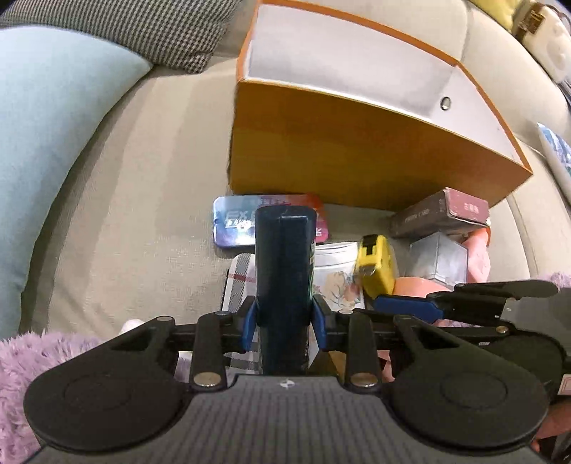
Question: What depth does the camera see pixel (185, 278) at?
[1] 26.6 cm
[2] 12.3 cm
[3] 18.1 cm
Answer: 3

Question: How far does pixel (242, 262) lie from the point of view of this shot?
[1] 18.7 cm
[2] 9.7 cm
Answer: 1

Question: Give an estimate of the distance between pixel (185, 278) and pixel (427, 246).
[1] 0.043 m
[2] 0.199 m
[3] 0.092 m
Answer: 2

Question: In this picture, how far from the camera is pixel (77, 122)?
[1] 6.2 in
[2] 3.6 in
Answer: 1

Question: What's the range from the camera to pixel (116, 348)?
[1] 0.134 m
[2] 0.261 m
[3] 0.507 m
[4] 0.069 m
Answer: 4

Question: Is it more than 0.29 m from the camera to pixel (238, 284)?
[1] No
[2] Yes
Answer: 1

